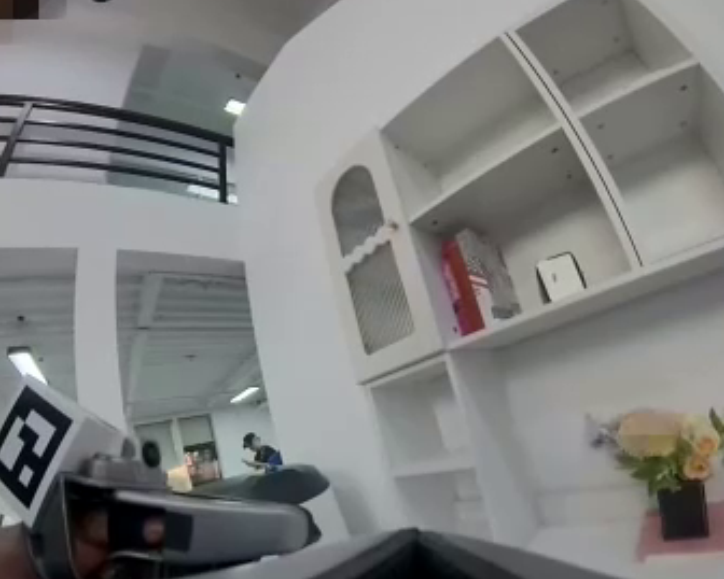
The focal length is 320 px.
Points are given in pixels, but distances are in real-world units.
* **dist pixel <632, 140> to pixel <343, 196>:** 75.1 centimetres
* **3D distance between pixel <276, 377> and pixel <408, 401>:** 104.9 centimetres
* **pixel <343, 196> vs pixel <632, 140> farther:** pixel <343, 196>
